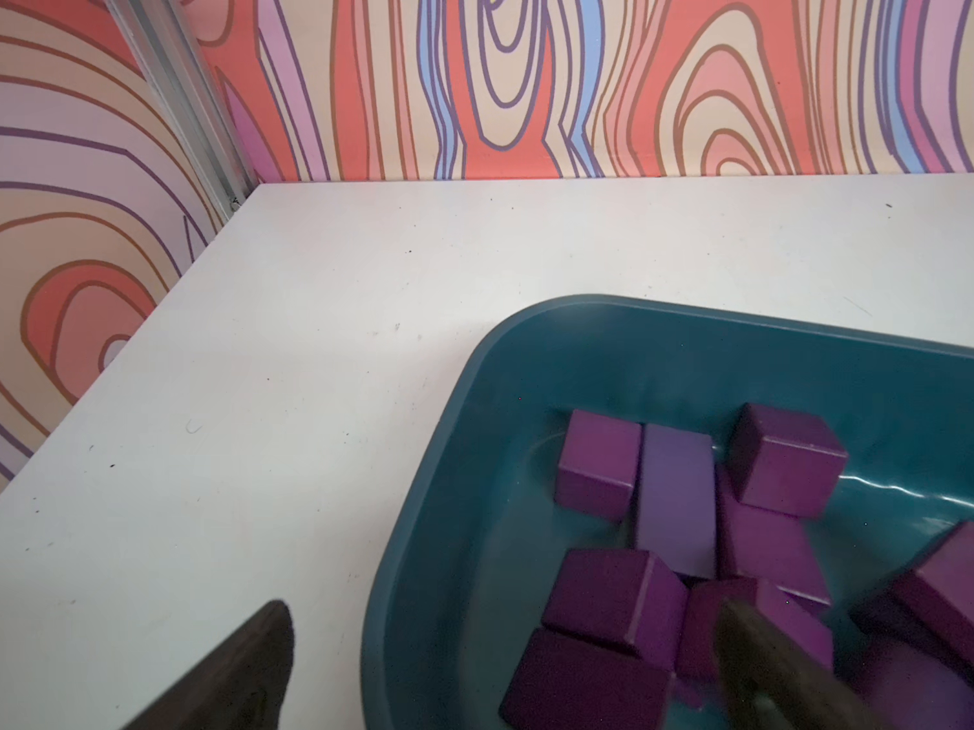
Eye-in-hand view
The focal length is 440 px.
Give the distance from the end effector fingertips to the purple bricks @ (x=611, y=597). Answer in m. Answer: 0.063 m away.
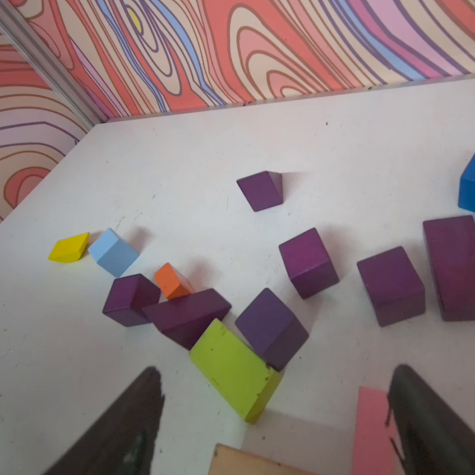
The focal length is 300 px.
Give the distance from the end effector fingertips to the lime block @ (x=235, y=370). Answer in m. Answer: 0.111 m away.
